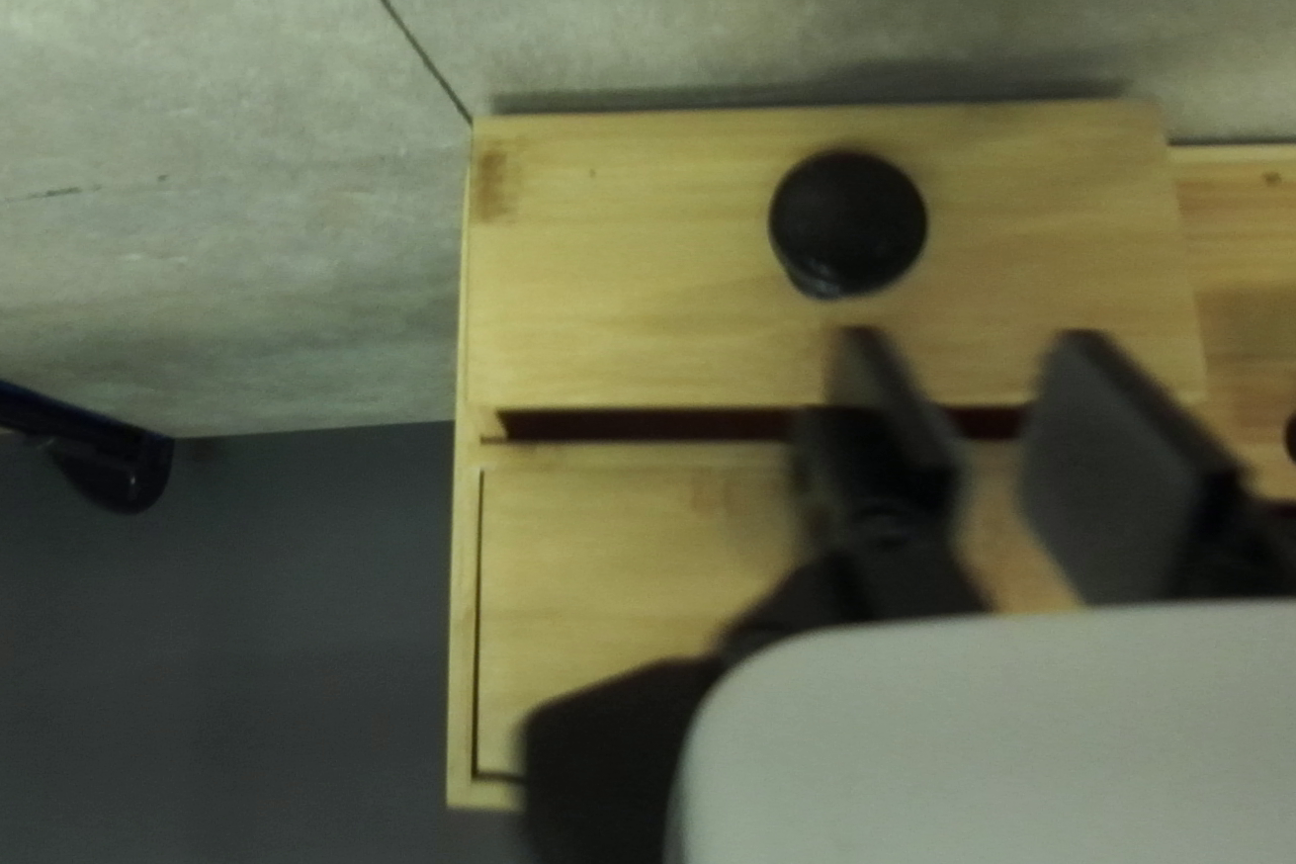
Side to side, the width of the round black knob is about 33 millimeters.
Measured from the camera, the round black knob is 224 millimeters away.
